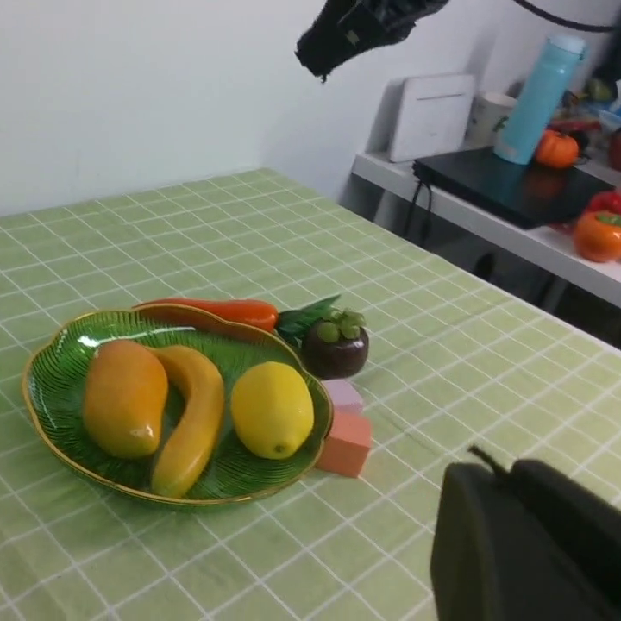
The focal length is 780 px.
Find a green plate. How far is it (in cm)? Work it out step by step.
Pixel: (243, 477)
Edge pixels: (31, 358), (319, 454)
Size in pixels = sqrt((319 - 31)**2 + (454 - 358)**2) = 304 px
Physical size ~ 23.8 cm
Depth = focal length * physical size / size in pixels = 780 * 23.8 / 304 = 61.1 cm
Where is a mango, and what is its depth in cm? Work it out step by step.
Pixel: (128, 380)
Edge pixels: (85, 393), (163, 404)
Size in pixels = sqrt((163 - 85)**2 + (404 - 393)**2) = 79 px
Physical size ~ 6.1 cm
Depth = focal length * physical size / size in pixels = 780 * 6.1 / 79 = 60.2 cm
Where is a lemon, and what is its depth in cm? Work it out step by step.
Pixel: (270, 398)
Edge pixels: (262, 363), (282, 458)
Size in pixels = sqrt((282 - 262)**2 + (458 - 363)**2) = 97 px
Physical size ~ 7.8 cm
Depth = focal length * physical size / size in pixels = 780 * 7.8 / 97 = 62.7 cm
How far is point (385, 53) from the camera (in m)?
1.175
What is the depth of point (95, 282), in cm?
81.6
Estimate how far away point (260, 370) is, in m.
0.620
